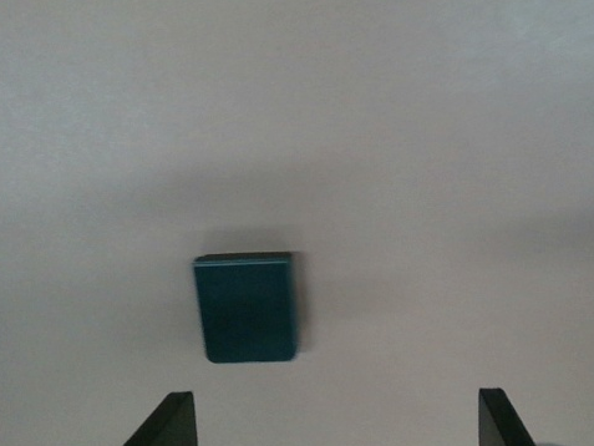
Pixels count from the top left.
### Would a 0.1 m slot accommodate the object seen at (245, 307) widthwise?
Yes.

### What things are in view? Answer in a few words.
a dark teal block, two gripper fingers, a pale surface

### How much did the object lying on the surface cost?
I can't tell its price from the photo.

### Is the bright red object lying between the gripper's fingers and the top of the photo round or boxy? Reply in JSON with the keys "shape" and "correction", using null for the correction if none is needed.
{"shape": "boxy", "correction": "The object is dark teal, not bright red."}

